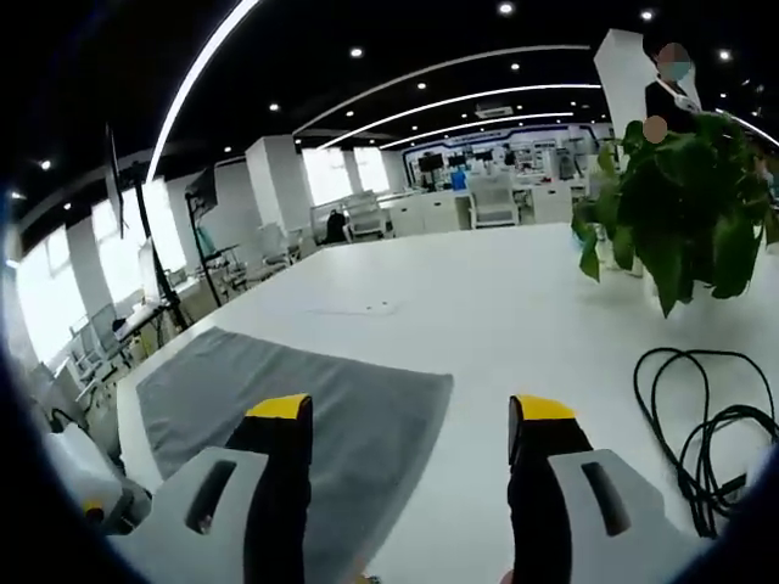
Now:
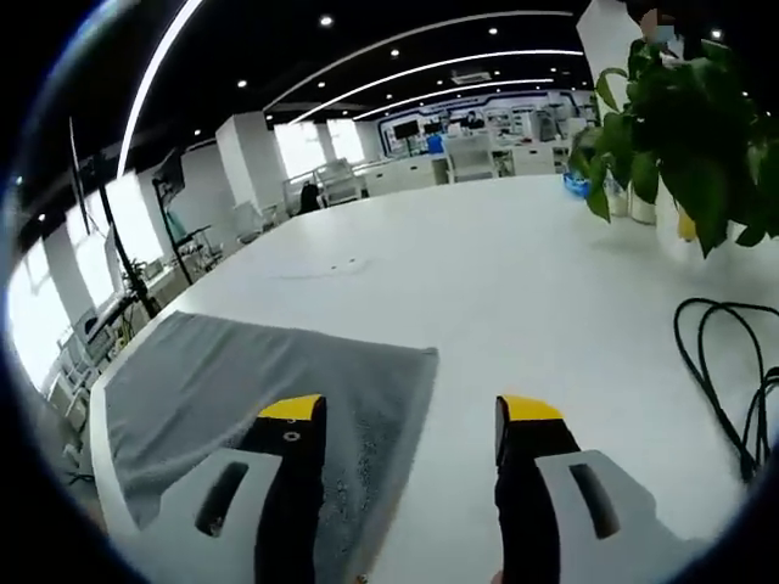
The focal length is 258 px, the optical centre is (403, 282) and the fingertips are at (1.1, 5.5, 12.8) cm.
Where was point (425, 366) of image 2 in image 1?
[442, 389]
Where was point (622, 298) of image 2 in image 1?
[598, 347]
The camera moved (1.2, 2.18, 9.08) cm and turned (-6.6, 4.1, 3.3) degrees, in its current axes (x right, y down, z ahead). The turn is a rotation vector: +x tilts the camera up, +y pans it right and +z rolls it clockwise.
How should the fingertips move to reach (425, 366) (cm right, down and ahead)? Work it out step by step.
Same point in image 1: (442, 389)
Lens distortion: too large to triangulate
Depth by eye ≈ 19.8 cm
Right of the camera ≈ 1.8 cm
Down from the camera ≈ 6.7 cm
From the fingertips = (right, down, depth) - fingertips = (1.8, 6.7, 19.8) - (1.1, 5.5, 12.8) = (0.7, 1.2, 7.0) cm
Would closing now pinch that exact spot? no
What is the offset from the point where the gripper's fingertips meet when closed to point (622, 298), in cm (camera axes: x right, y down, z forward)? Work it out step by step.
Same point in image 1: (598, 347)
Lens distortion: too large to triangulate
Depth by eye ≈ 18.8 cm
Right of the camera ≈ 21.9 cm
Down from the camera ≈ 1.6 cm
From the fingertips = (right, down, depth) - fingertips = (21.9, 1.6, 18.8) - (1.1, 5.5, 12.8) = (20.8, -3.9, 6.0) cm
Would closing now pinch that exact spot? no
